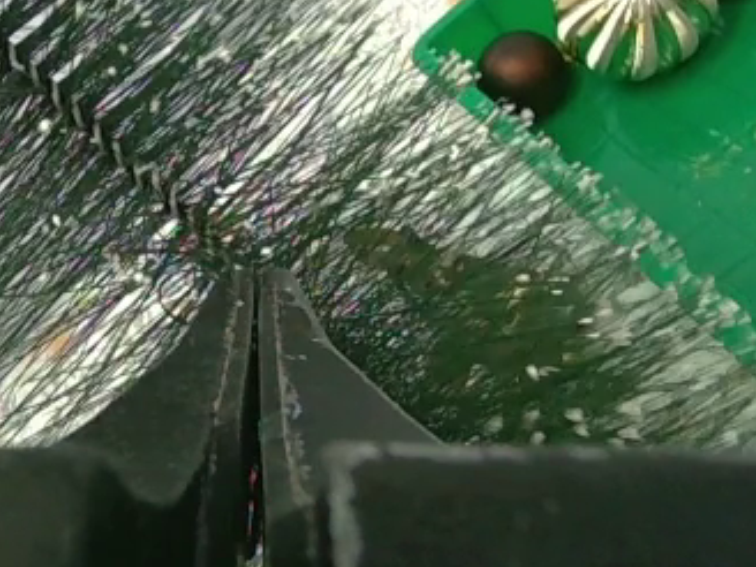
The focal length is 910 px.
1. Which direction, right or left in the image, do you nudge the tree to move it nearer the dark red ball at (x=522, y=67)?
right
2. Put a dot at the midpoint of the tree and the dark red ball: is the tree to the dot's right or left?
left
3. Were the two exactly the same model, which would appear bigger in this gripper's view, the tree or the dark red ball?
the tree
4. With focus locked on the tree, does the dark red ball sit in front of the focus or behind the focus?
behind the focus
